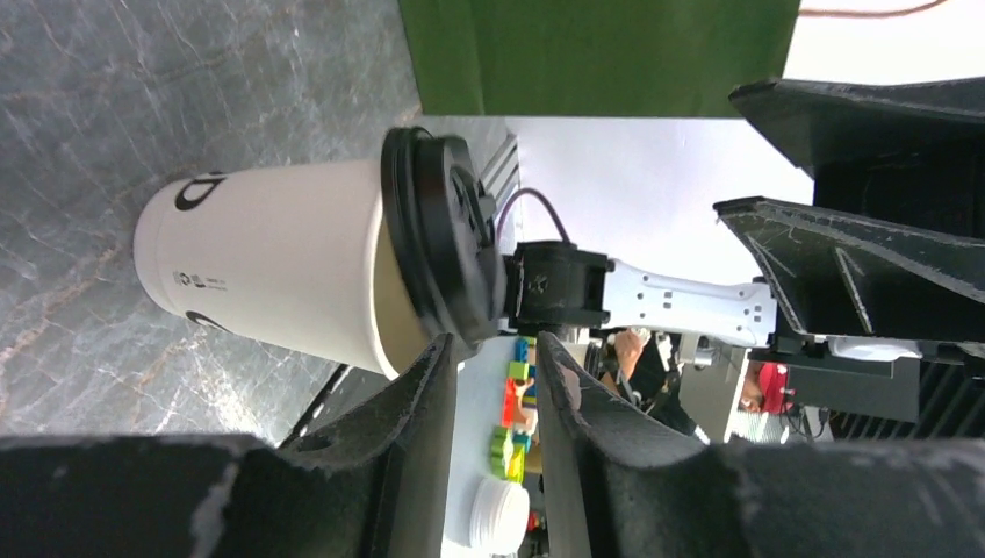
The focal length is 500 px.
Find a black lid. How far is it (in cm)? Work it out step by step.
Position in the image: (439, 206)
Edges: (429, 134), (457, 335)
Size in pixels = √((457 − 429)² + (335 − 134)²) = 203 px
Actual size ≈ 6.8 cm
Distance from the camera = focal length × actual size ÷ size in pixels = 500 × 6.8 ÷ 203 = 16.7 cm
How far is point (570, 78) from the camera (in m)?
0.37
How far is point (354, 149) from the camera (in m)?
0.33
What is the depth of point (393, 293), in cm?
15.6
